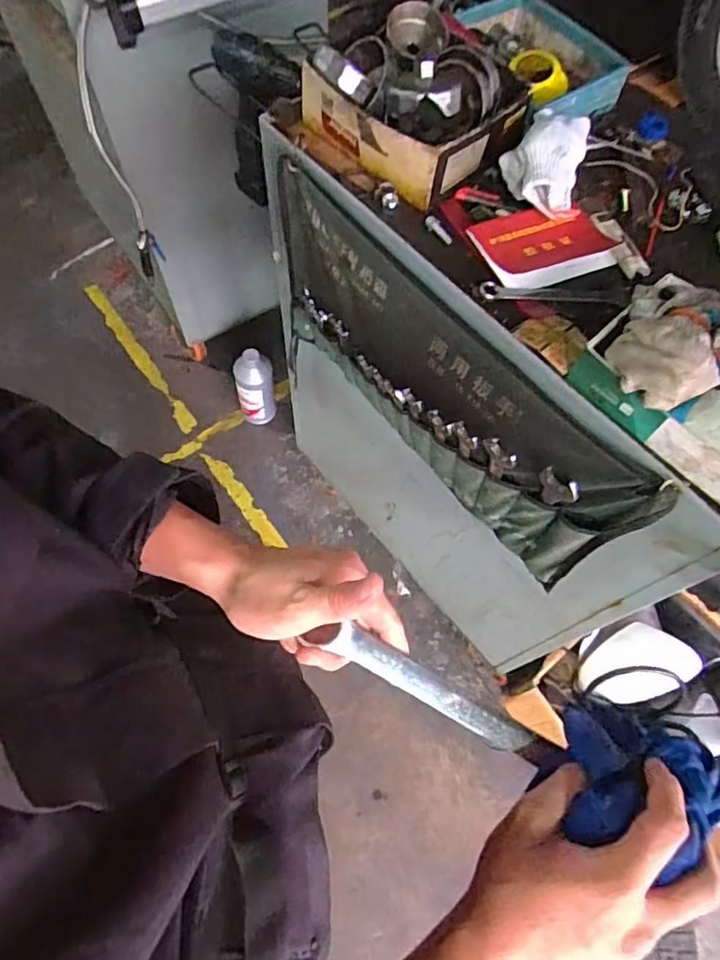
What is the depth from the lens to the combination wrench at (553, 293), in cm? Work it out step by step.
Edges: (477, 291), (629, 296)
Real size across the line of sight ~ 15.8 cm
Size in the image = sqrt((629 - 477)**2 + (296 - 291)**2) = 152 px
Focal length ~ 580 px
Depth = focal length * real size / size in the image = 580 * 15.8 / 152 = 60.3 cm
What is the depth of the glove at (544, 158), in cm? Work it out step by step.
Edges: (575, 117), (549, 219)
Real size across the line of sight ~ 11.5 cm
Size in the image = sqrt((575 - 549)**2 + (219 - 117)**2) = 105 px
Depth = focal length * real size / size in the image = 580 * 11.5 / 105 = 63.5 cm
